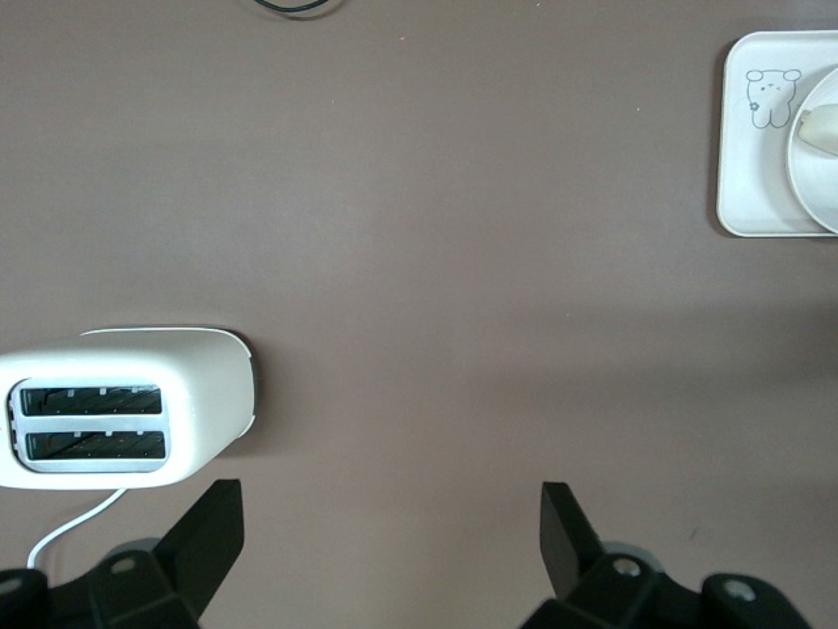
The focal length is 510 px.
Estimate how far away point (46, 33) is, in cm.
56.1
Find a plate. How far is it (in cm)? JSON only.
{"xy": [813, 167], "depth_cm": 55.9}
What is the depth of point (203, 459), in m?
0.47
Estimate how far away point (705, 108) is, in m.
0.56
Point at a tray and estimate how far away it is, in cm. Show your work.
Pixel: (773, 68)
Opposite edges: (777, 32), (777, 236)
Apparent size = 236 − 32 = 204 px
Actual size ≈ 22.2 cm
Distance = focal length × actual size / apparent size = 510 × 22.2 / 204 = 55.5 cm
